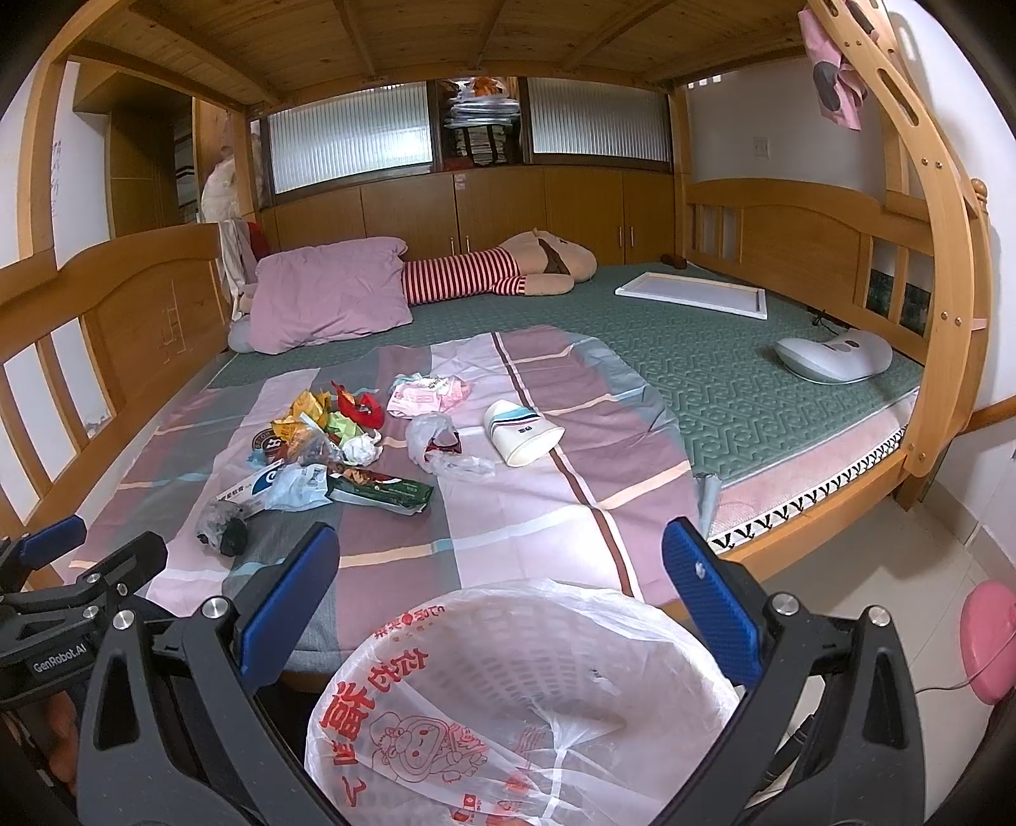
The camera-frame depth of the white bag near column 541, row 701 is 31 centimetres.
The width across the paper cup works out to 9 centimetres.
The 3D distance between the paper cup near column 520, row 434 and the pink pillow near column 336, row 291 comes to 85 centimetres.
